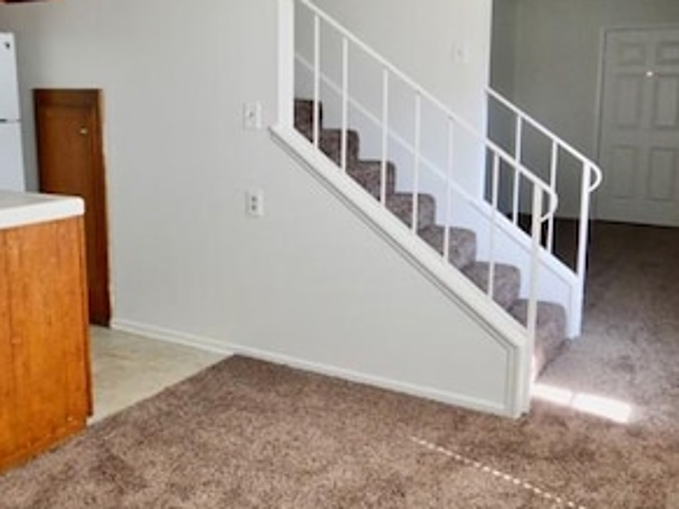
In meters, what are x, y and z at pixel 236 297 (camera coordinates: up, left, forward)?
(-0.20, 0.50, 3.24)

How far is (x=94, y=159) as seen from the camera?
3472mm

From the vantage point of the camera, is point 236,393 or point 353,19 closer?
point 236,393

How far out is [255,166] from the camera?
300cm

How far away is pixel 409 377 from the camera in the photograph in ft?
9.37

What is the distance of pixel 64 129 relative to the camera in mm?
3554

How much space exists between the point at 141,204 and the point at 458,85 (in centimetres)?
185

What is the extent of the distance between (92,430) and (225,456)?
1.89ft

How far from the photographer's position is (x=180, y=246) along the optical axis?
10.9 feet

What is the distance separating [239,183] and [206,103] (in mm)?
422

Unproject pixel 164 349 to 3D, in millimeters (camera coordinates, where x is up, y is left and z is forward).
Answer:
(-467, 896, 3402)

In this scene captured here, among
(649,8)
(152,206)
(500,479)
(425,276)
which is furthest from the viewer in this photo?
(649,8)

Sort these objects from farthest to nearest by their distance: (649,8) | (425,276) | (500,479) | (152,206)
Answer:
(649,8) → (152,206) → (425,276) → (500,479)

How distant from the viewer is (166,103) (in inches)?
125

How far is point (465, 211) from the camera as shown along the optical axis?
3.60 meters

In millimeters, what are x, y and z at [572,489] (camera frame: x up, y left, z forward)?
(-756, -771, 2155)

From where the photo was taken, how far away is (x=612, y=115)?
6.40 meters

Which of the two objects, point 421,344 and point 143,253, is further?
point 143,253

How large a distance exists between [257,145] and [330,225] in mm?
519

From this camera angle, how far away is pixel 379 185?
129 inches

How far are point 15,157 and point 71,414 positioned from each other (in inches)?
69.1

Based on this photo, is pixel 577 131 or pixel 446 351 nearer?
pixel 446 351

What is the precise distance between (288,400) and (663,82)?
17.5 ft
